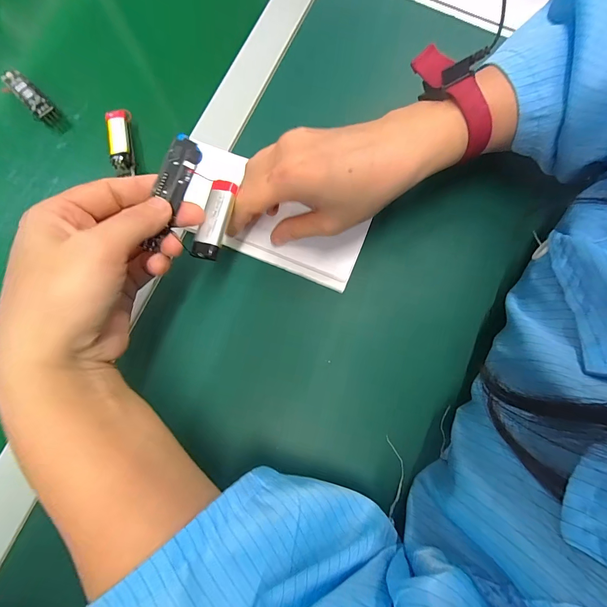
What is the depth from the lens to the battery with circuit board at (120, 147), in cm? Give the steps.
Edge pixels: (117, 109), (123, 176)
Actual size across the line of sight ≈ 6.0 cm
Apparent size = √((123 - 117)² + (176 - 109)²) = 67 px
Focal length ≈ 320 px
Depth = focal length × actual size / apparent size = 320 × 6.0 / 67 = 28.7 cm
